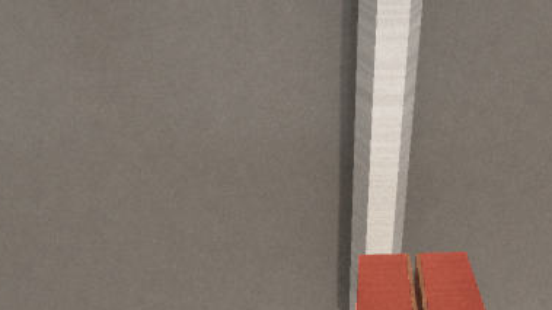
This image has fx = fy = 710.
distance from fingertips to the pencil at (386, 60) (centimeters) = 3.8
lateral correction for the spot at (430, 181) (centimeters; positive means left) = -0.9
the spot at (430, 181) offset from the jaw tips along pointing direction (centimeters) = 4.2
